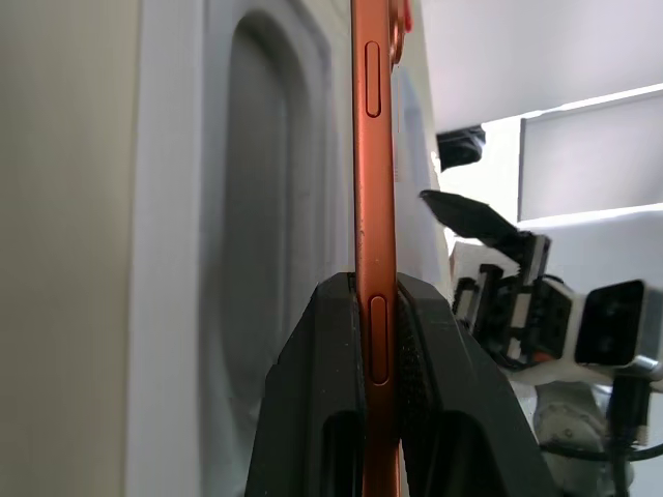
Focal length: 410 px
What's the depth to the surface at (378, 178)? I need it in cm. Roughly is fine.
roughly 9 centimetres
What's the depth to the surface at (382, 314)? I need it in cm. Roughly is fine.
roughly 8 centimetres
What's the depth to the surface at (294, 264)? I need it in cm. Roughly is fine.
roughly 17 centimetres
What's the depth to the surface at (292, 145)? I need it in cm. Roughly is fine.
roughly 19 centimetres
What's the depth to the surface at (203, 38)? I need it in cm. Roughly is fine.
roughly 13 centimetres
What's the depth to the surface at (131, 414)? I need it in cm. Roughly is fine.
roughly 9 centimetres
